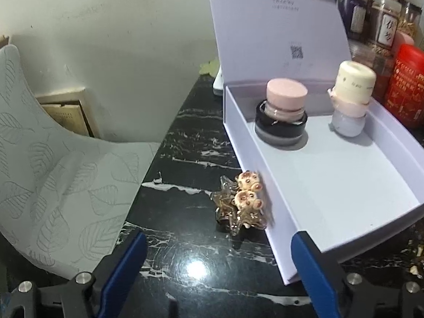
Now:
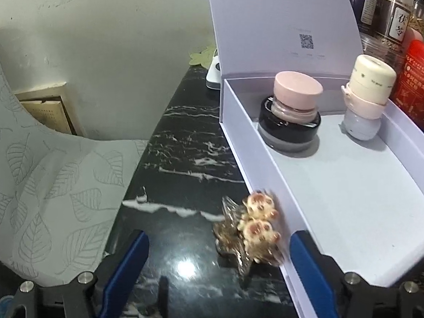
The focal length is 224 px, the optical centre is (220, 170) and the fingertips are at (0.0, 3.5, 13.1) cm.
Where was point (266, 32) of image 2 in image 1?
[261, 46]
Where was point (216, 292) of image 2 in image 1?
[214, 251]
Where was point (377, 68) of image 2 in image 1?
[357, 72]
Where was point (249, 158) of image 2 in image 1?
[244, 151]
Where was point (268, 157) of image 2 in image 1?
[258, 151]
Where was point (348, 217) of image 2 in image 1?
[329, 200]
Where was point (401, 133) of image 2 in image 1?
[385, 129]
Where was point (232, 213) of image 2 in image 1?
[228, 188]
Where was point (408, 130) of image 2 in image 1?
[391, 126]
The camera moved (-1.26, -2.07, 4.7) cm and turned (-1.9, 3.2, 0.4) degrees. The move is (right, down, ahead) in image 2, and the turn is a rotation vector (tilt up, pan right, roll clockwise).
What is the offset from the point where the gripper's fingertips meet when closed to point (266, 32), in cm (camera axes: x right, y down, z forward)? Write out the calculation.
In image 1: (261, 46)
Lens distortion: too large to triangulate
Depth ≈ 21.0 cm
Right of the camera ≈ 5.2 cm
Down from the camera ≈ -15.3 cm
Offset = (right, down, depth) - fingertips = (5.2, -15.3, 21.0) - (0.0, 3.5, 13.1) = (5.2, -18.8, 7.9) cm
Between the fingers? no
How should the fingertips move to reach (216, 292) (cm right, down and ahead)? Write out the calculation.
In image 1: (214, 251)
Lens distortion: too large to triangulate
Depth ≈ 13.8 cm
Right of the camera ≈ -0.2 cm
Down from the camera ≈ 8.4 cm
Offset = (right, down, depth) - fingertips = (-0.2, 8.4, 13.8) - (0.0, 3.5, 13.1) = (-0.2, 4.9, 0.7) cm
Between the fingers? no
